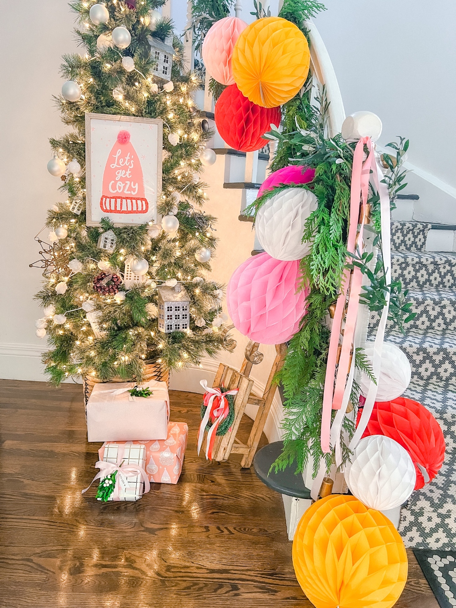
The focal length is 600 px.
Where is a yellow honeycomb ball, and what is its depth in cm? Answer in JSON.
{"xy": [271, 61], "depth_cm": 159.9}
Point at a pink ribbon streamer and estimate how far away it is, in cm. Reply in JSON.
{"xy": [354, 290], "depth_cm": 150.8}
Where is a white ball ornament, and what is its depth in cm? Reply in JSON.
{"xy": [380, 473], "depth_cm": 155.6}
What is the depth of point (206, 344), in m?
2.97
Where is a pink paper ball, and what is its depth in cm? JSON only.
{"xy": [266, 299], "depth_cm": 160.5}
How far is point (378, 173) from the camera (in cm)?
149.7
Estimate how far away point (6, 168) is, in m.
3.42
